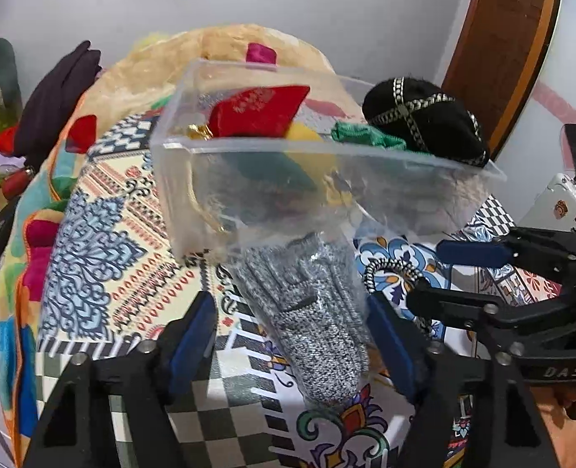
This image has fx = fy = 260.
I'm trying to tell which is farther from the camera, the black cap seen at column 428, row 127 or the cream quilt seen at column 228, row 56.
Farther: the cream quilt
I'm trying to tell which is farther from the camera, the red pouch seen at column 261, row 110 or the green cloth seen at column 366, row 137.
Farther: the green cloth
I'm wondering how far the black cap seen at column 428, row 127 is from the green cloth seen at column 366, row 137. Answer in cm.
Looks like 4.4 cm.
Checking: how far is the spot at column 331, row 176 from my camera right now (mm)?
Roughly 118 mm.
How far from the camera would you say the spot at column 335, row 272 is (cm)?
11.8 cm from the camera.
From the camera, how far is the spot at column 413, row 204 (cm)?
Around 15.7 cm.
